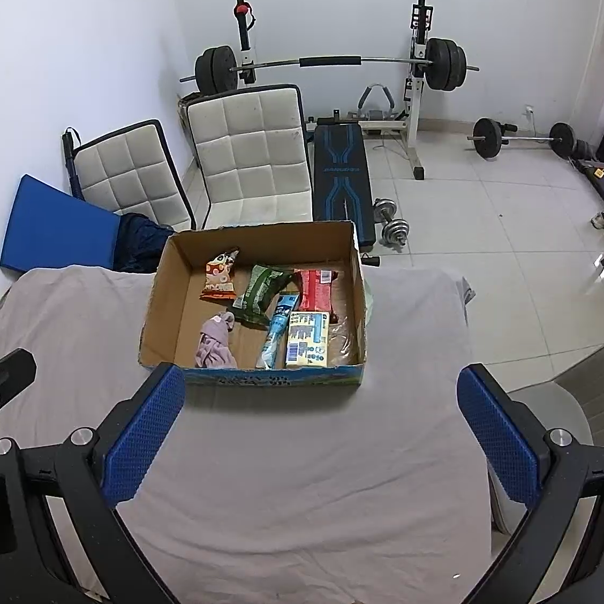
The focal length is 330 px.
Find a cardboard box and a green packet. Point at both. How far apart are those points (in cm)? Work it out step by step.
Cardboard box: at (178, 310), depth ≈ 54.6 cm
Green packet: at (267, 281), depth ≈ 54.1 cm
Difference across the image ≈ 17.5 cm
Depth difference = 54.6 - 54.1 = 0.5 cm
Total distance = sqrt(difference across the image^2 + depth difference^2) = sqrt(17.5^2 + 0.5^2) = 17.5 cm
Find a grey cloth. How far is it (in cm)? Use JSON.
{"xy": [317, 493], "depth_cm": 38.4}
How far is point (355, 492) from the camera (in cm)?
38.2
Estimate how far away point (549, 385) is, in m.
0.693
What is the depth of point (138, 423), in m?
0.075
